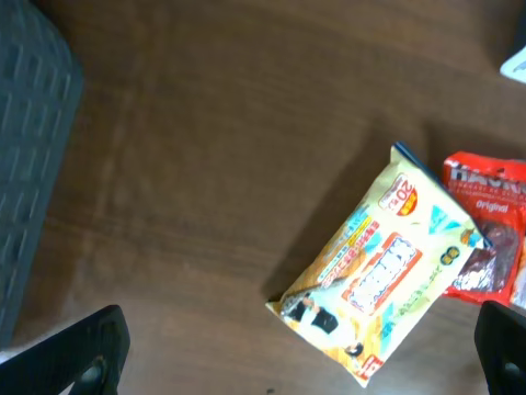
Query: What's the distance between the gripper's fingertips and the packet seen at (353, 305)?
(A) 0.035m
(B) 0.267m
(C) 0.069m
(D) 0.136m
Result: (B) 0.267m
Query: What's the distance between the gripper's fingertips and the dark grid-walled bin seen at (16, 72)?
(A) 0.274m
(B) 0.160m
Result: (A) 0.274m
